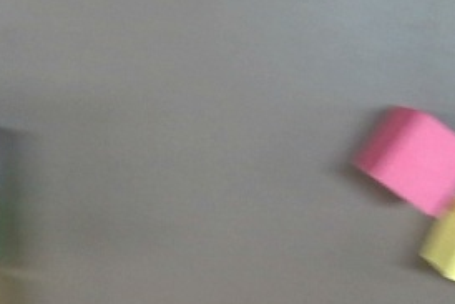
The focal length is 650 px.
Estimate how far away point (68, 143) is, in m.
0.55
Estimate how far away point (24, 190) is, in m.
0.56
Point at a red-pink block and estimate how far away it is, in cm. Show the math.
Location: (415, 156)
Endpoints: (396, 194), (443, 125)
Size in the image = √((443 − 396)² + (194 − 125)²) = 83 px
True size ≈ 6.1 cm
Distance from the camera = focal length × true size ÷ size in the image = 650 × 6.1 ÷ 83 = 47.8 cm
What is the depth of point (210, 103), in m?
0.54
